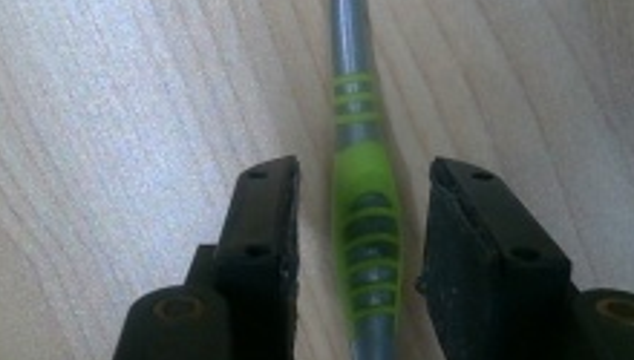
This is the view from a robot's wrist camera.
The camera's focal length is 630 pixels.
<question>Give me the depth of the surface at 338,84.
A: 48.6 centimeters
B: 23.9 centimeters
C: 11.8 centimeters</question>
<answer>C</answer>
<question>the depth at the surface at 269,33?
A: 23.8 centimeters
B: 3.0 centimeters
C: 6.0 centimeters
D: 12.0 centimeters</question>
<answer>D</answer>
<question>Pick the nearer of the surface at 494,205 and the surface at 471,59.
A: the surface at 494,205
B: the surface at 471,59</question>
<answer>A</answer>
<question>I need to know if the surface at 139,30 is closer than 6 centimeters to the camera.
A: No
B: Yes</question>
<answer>A</answer>
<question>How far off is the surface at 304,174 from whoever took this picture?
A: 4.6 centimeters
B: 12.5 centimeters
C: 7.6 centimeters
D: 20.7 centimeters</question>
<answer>B</answer>
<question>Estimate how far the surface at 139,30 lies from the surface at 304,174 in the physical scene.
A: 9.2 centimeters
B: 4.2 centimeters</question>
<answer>B</answer>
